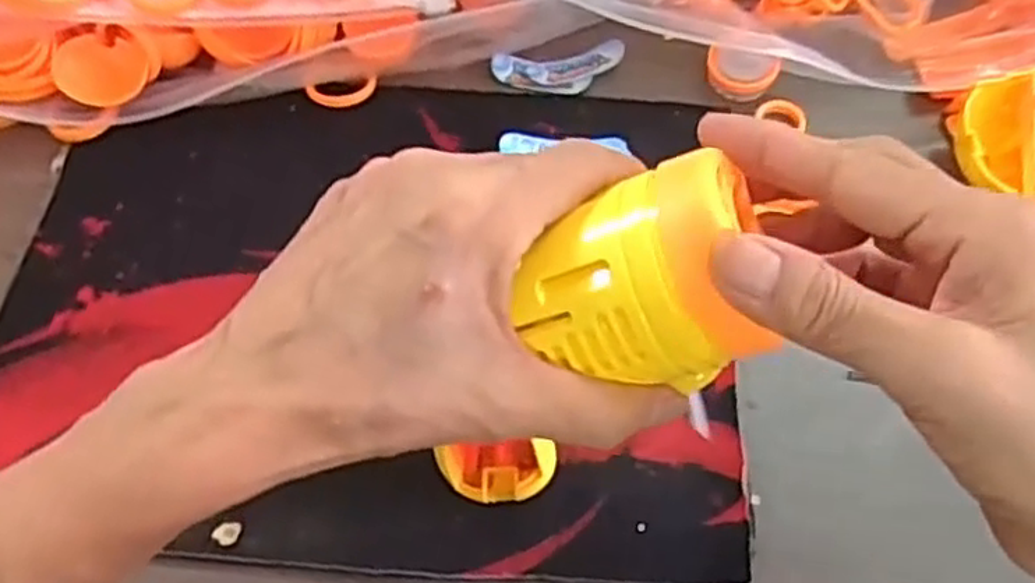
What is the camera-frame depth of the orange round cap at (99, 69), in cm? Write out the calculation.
Edge pixels: (50, 69), (149, 69)
True size parallel to the image plane ≈ 4.7 cm
Size in pixels = 149 − 50 = 99 px
Focal length ≈ 900 px
Depth = focal length × true size ÷ size in pixels = 900 × 4.7 ÷ 99 = 42.7 cm
